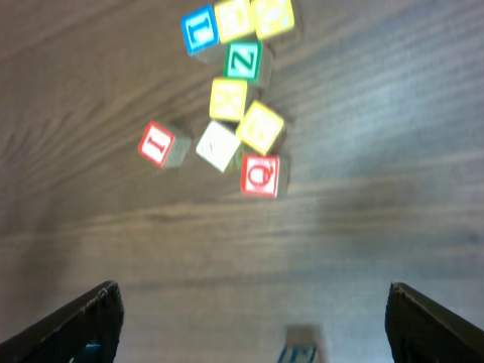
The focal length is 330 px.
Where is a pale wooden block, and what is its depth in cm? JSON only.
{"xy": [164, 145], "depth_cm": 28.0}
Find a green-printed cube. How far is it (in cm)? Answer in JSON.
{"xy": [249, 55], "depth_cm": 25.0}
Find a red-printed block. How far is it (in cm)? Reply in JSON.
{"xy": [262, 167], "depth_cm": 25.1}
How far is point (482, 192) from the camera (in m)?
0.23
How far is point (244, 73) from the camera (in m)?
0.25
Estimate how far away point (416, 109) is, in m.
0.24
